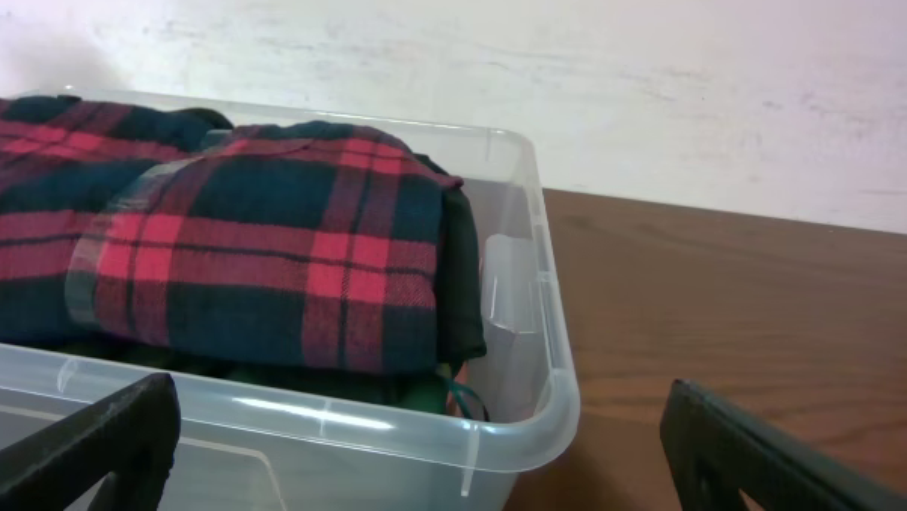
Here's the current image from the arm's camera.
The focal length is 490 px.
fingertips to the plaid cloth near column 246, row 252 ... 11.2 cm
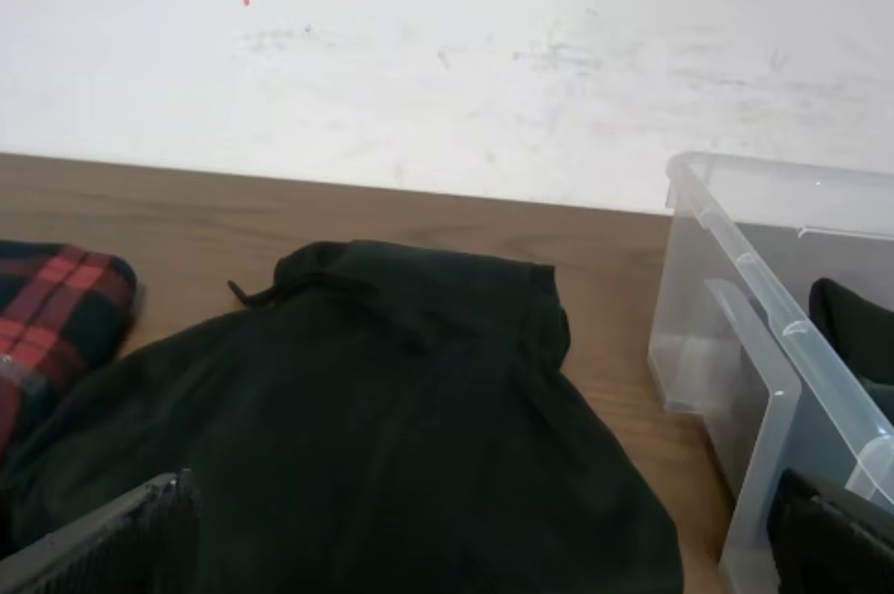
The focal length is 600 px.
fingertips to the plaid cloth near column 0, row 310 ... 33.8 cm
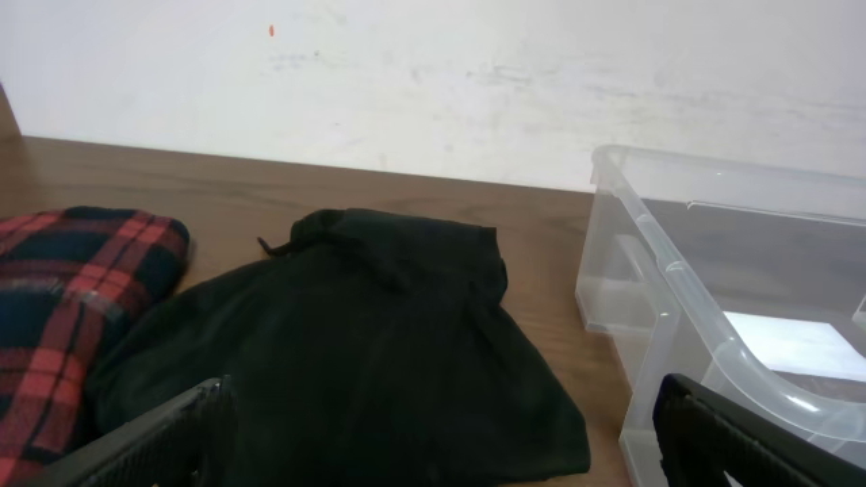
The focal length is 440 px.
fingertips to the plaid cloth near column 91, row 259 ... 33.7 cm
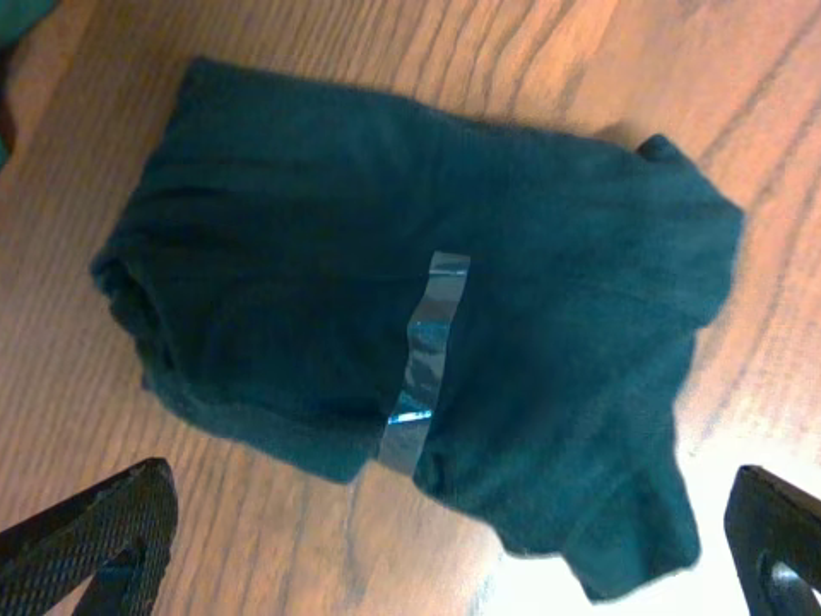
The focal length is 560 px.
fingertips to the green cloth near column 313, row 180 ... 11.4 cm
